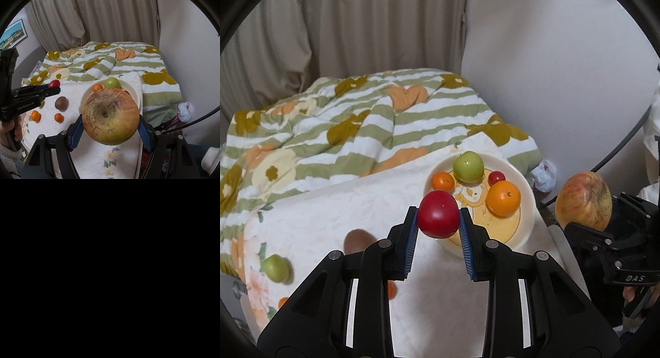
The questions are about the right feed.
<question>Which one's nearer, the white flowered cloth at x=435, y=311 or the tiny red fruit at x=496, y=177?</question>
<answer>the white flowered cloth</answer>
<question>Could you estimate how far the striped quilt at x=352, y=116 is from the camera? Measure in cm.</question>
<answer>~65.7 cm</answer>
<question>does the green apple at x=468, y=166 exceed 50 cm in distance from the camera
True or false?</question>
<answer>false</answer>
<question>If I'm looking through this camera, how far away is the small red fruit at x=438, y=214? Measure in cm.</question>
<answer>~10.2 cm</answer>
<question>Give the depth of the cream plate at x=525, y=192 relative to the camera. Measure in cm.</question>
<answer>~28.2 cm</answer>
